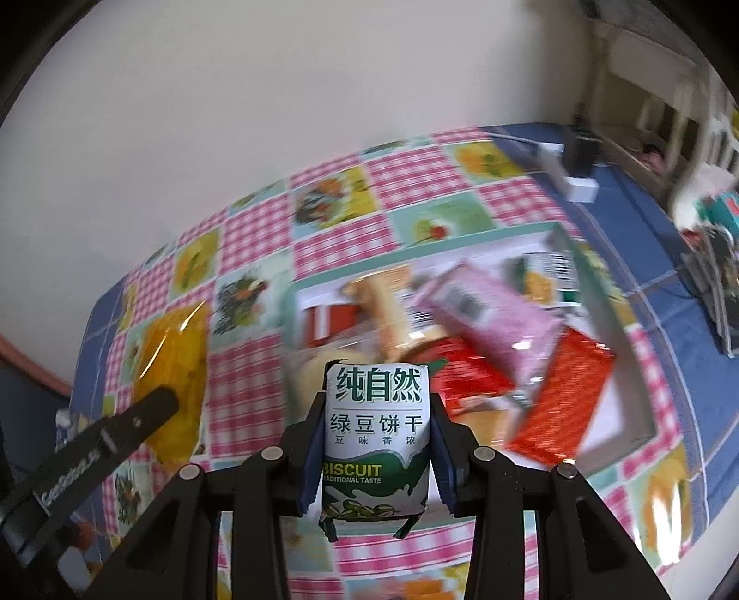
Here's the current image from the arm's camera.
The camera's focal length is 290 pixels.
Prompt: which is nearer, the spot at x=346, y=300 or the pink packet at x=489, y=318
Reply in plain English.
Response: Of the spot at x=346, y=300 and the pink packet at x=489, y=318, nearest the camera position is the pink packet at x=489, y=318.

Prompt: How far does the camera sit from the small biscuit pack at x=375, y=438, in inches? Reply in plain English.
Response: The camera is separated from the small biscuit pack at x=375, y=438 by 4 in.

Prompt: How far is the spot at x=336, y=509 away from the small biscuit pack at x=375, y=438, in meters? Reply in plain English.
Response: The segment joining the spot at x=336, y=509 and the small biscuit pack at x=375, y=438 has a length of 0.03 m.

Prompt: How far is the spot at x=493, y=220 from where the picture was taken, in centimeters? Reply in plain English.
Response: Looking through the camera, the spot at x=493, y=220 is about 29 cm away.

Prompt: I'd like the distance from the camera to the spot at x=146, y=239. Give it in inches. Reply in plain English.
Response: Measured from the camera, the spot at x=146, y=239 is 17 in away.

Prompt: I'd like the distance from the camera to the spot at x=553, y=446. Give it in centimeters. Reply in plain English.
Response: The spot at x=553, y=446 sits 17 cm from the camera.

